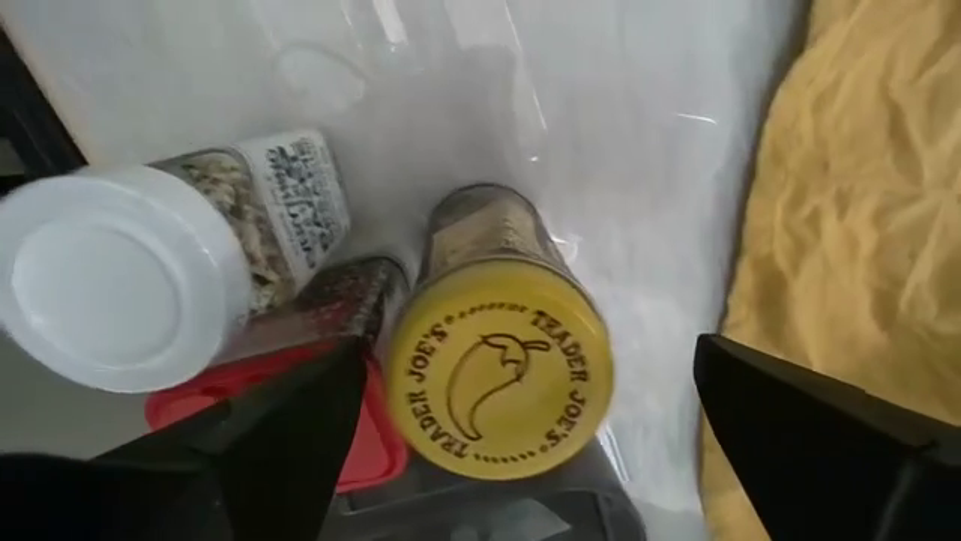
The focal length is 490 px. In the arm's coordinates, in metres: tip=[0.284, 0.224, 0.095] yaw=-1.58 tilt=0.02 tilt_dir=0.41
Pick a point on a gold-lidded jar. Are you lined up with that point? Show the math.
Gold-lidded jar: pixel (496, 374)
Spot straight below the gripper: (536, 355)
Gap right in the image ~ -0.009 m
Gap up in the image ~ 0.000 m
Image right, in the arm's axes = (cos(yaw), sin(yaw)) = (cos(-1.58), sin(-1.58)) = (-0.009, -1.000)
Image up, in the arm's axes = (-sin(yaw), cos(yaw)) = (1.000, -0.009)
Move = gap right * image right + gap up * image up = -0.009 * (-0.009, -1.000) + 0.000 * (1.000, -0.009) = (0.000, 0.009) m
Target = tip + move = (0.284, 0.224) + (0.000, 0.009) = (0.284, 0.233) m
Distance to move = sqrt(0.000**2 + 0.009**2) = 0.009 m
Lined up (within 0.02 m)? 0.009 < 0.02, so yes
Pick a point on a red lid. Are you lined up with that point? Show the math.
Red lid: pixel (373, 444)
Spot straight below the gripper: (536, 355)
Gap right in the image ~ -0.045 m
Gap up in the image ~ -0.039 m
Image right, in the arm's axes = (cos(yaw), sin(yaw)) = (cos(-1.58), sin(-1.58)) = (-0.009, -1.000)
Image up, in the arm's axes = (-sin(yaw), cos(yaw)) = (1.000, -0.009)
Move = gap right * image right + gap up * image up = -0.045 * (-0.009, -1.000) + (-0.039) * (1.000, -0.009) = (-0.039, 0.045) m
Target = tip + move = (0.284, 0.224) + (-0.039, 0.045) = (0.245, 0.269) m
Distance to move = sqrt((-0.039)**2 + 0.045**2) = 0.060 m
Lined up (within 0.02 m)? 0.060 >= 0.02, so no
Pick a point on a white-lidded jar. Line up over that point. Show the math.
White-lidded jar: pixel (122, 278)
Spot straight below the gripper: (536, 355)
Gap right in the image ~ -0.080 m
Gap up in the image ~ 0.022 m
Image right, in the arm's axes = (cos(yaw), sin(yaw)) = (cos(-1.58), sin(-1.58)) = (-0.009, -1.000)
Image up, in the arm's axes = (-sin(yaw), cos(yaw)) = (1.000, -0.009)
Move = gap right * image right + gap up * image up = -0.080 * (-0.009, -1.000) + 0.022 * (1.000, -0.009) = (0.023, 0.080) m
Target = tip + move = (0.284, 0.224) + (0.023, 0.080) = (0.307, 0.304) m
Distance to move = sqrt(0.023**2 + 0.080**2) = 0.083 m
Lined up before the move (within 0.02 m)? 0.083 >= 0.02, so no
